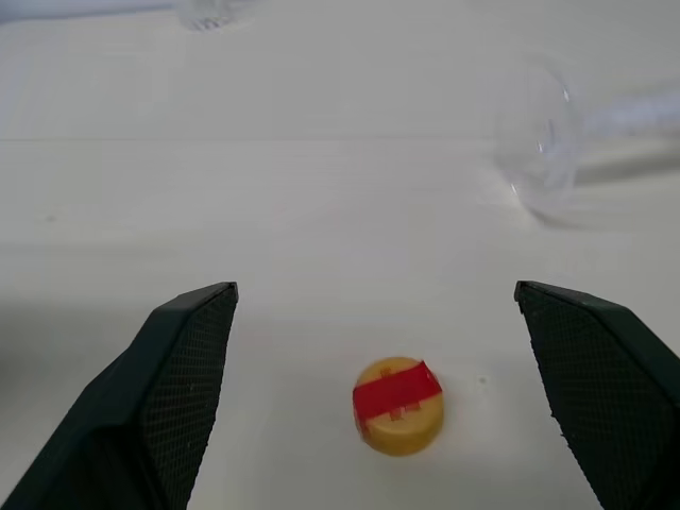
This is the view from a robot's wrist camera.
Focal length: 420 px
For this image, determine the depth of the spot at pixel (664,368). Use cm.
6.2 cm
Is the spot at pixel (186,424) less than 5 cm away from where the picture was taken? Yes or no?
no
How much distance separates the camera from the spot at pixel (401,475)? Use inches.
5.5 in
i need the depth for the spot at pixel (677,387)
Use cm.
5.9 cm
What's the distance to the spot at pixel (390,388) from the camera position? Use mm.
146 mm
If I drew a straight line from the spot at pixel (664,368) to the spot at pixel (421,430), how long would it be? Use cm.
8.8 cm
